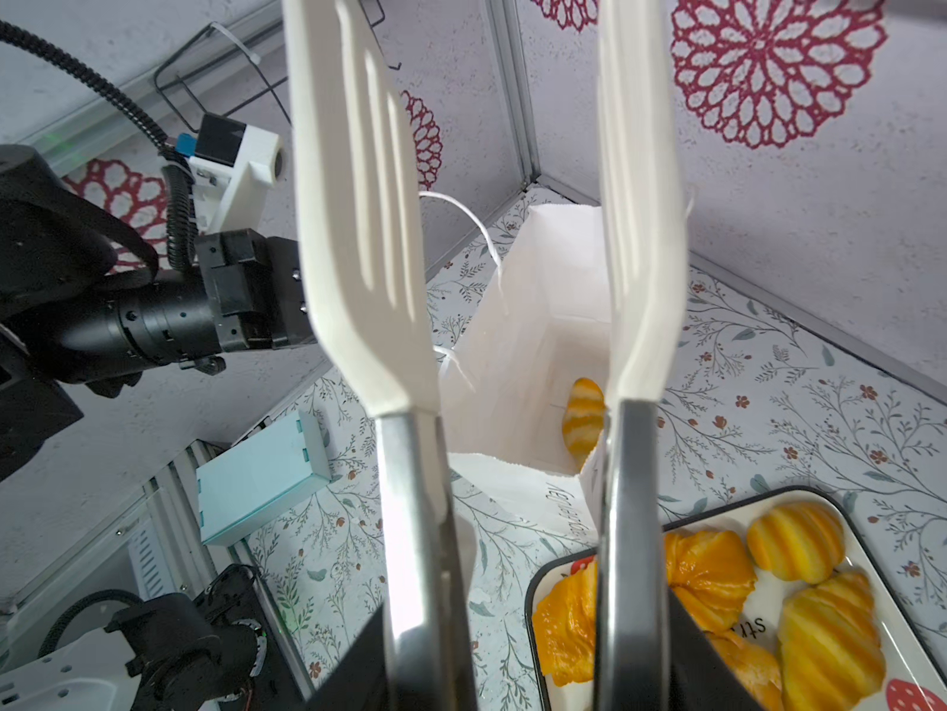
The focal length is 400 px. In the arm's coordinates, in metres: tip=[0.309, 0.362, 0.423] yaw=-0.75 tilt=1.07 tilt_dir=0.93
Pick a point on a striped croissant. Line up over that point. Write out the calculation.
Striped croissant: at (585, 401)
Going straight down, the gripper lands at: (600, 615)
Offset right in the image ≈ 0.004 m
Offset up in the image ≈ 0.219 m
Image right, in the arm's axes = (cos(yaw), sin(yaw)) = (cos(-0.75), sin(-0.75)) = (0.732, -0.682)
Image up, in the arm's axes = (-sin(yaw), cos(yaw)) = (0.682, 0.732)
Move = offset right × image right + offset up × image up = 0.004 × (0.732, -0.682) + 0.219 × (0.682, 0.732) = (0.152, 0.158) m
Target = tip + move = (0.309, 0.362) + (0.152, 0.158) = (0.461, 0.520) m
Length of the move = √(0.152² + 0.158²) = 0.219 m
Lined up before the move (within 0.02 m)? 0.219 ≥ 0.02, so no
